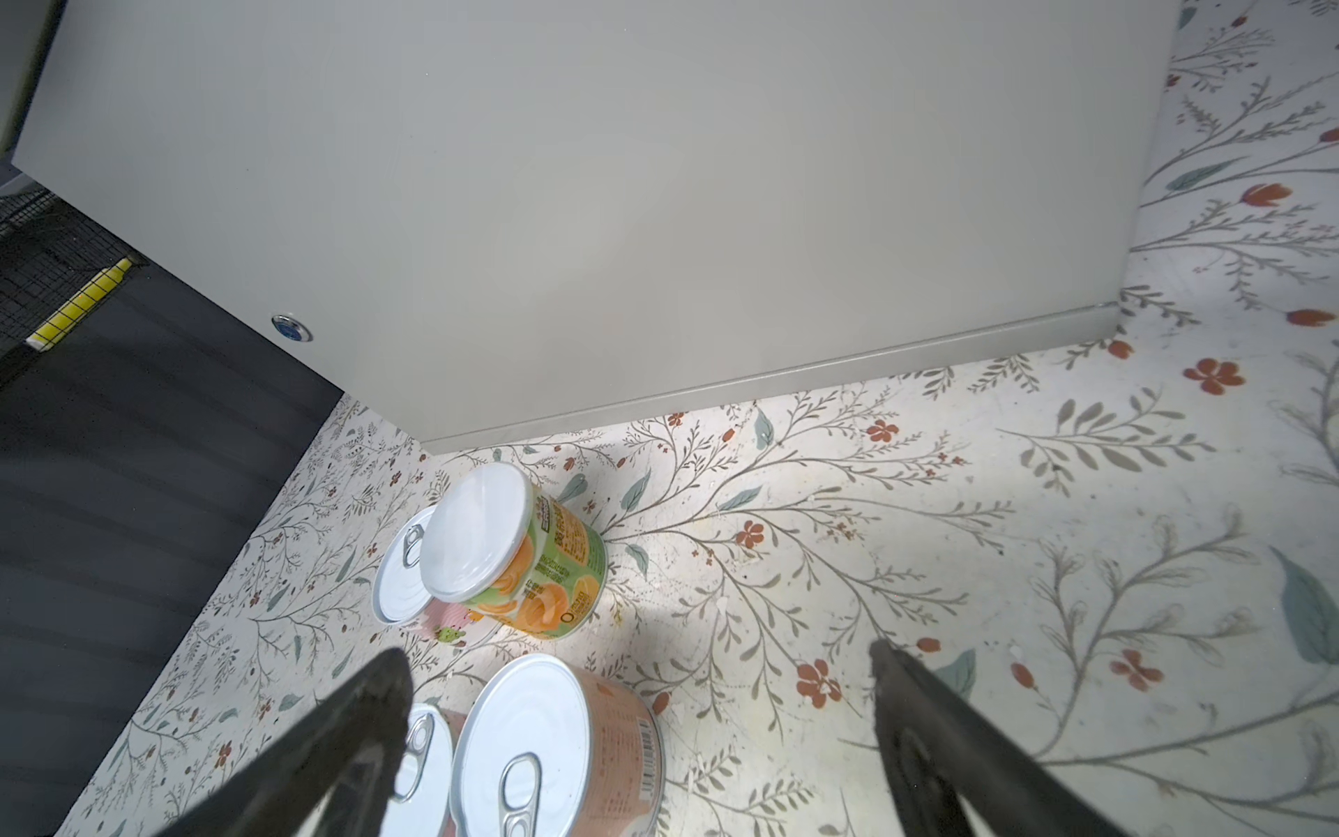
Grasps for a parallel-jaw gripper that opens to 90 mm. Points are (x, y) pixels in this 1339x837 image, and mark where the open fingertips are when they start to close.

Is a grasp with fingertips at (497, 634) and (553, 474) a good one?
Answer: Yes

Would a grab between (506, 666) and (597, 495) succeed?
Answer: No

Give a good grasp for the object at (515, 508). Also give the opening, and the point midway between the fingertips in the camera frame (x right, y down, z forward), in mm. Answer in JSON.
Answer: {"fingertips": [[460, 626], [546, 476]], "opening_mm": 90, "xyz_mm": [-82, 77, 277]}

